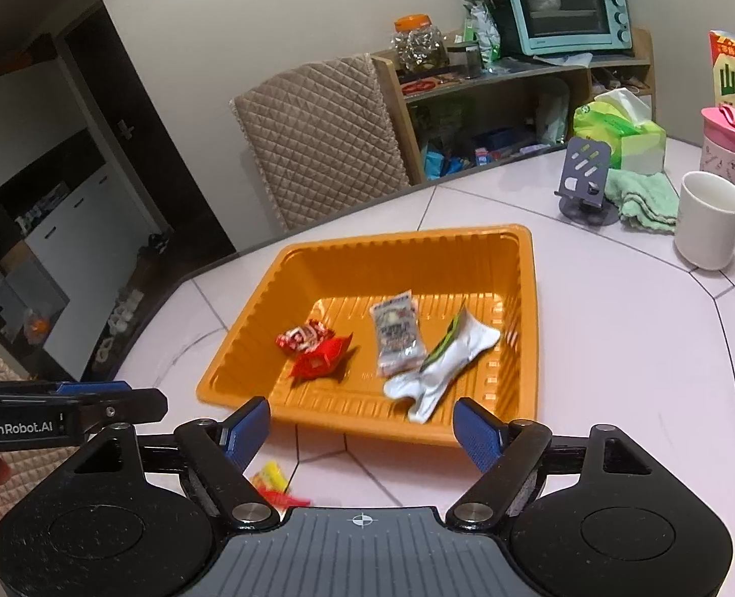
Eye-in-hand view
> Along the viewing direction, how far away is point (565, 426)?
The camera is 10.0 in from point (565, 426).
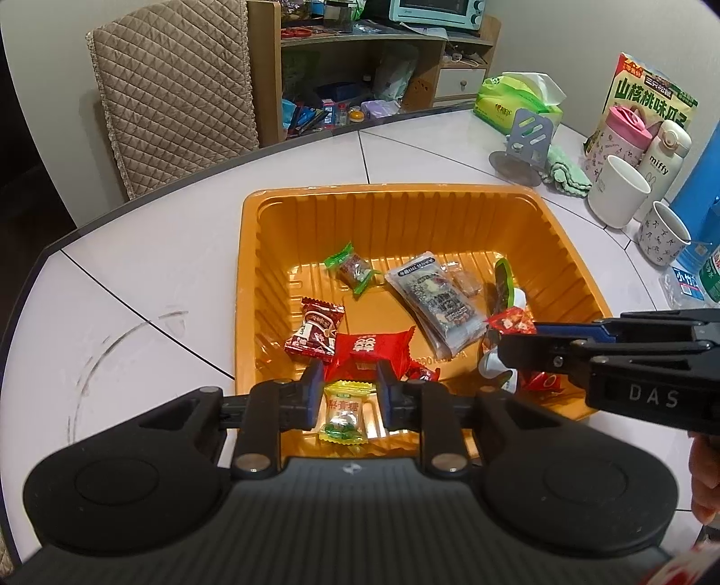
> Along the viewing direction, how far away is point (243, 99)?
The camera is 32.7 in from point (243, 99).
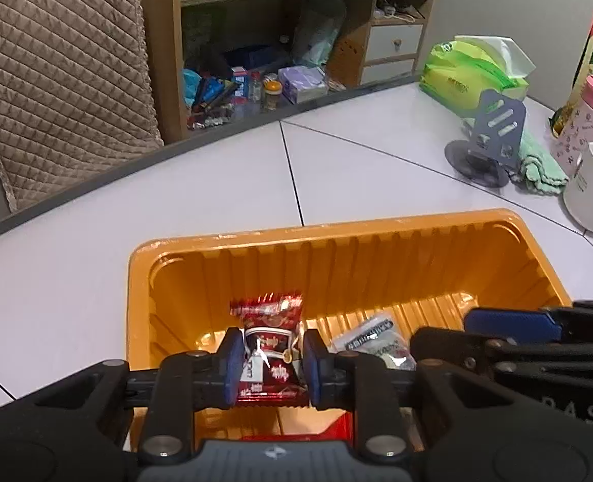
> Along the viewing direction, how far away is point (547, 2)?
The camera is 30.1 in from point (547, 2).
